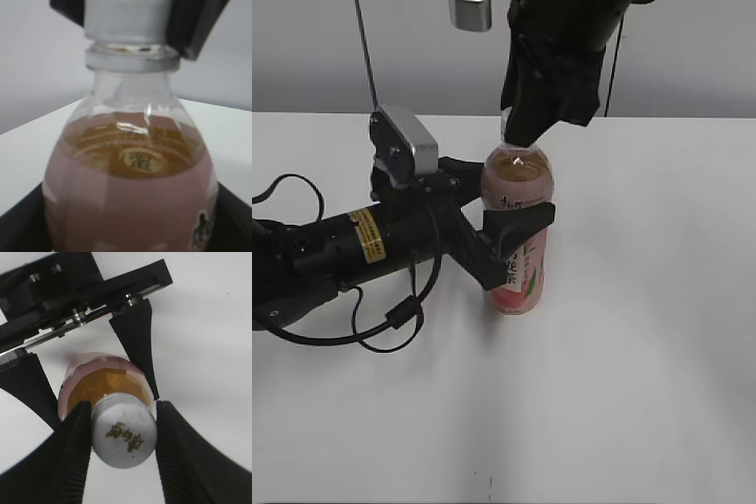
> What's the z-distance of pixel 218,122 from the camera? (Unit: centimeters)
54.2 centimetres
> From where this photo was taken, how far away is pixel 32,165? (Unit: centimeters)
39.2 centimetres
> How far off is pixel 32,165 from pixel 74,106? (Unit: centimeters)
25.6 centimetres
> Tell me how far into the scene pixel 26,153 sits, measured from the camera. (Unit: centimeters)
42.1 centimetres
> Is the gap between the camera and pixel 245,109 smaller than 31 centimetres? (Y/N)
N
